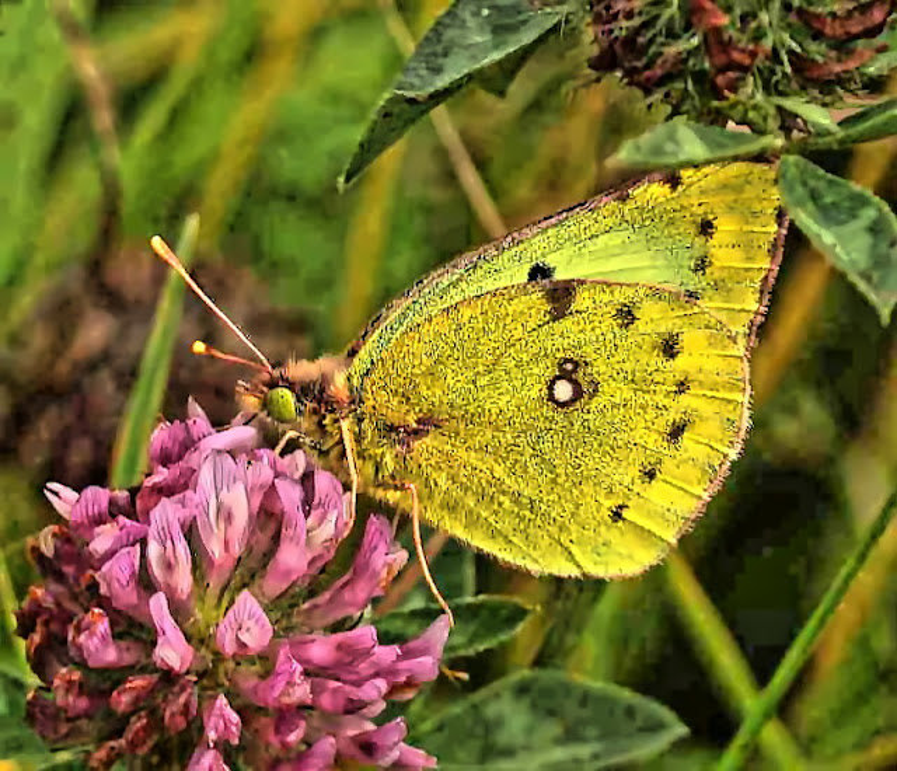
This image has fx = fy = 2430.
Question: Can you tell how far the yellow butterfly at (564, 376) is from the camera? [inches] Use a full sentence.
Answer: Along the camera's viewing axis, the yellow butterfly at (564, 376) is 5.0 inches out.

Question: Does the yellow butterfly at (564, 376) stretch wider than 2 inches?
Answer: no

